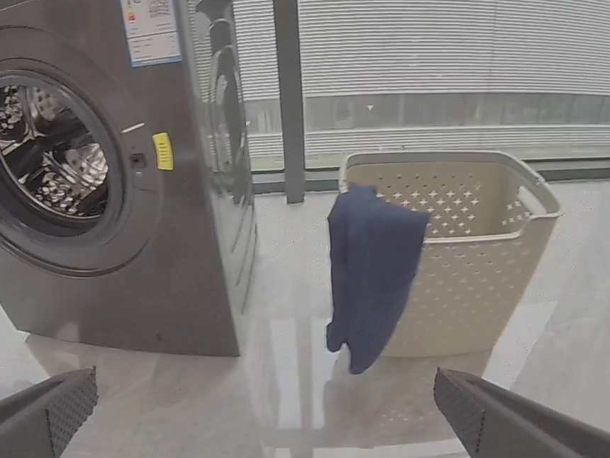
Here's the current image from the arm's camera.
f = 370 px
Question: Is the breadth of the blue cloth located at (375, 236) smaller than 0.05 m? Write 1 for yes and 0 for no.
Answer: 0

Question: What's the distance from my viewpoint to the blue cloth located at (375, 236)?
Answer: About 501 mm.

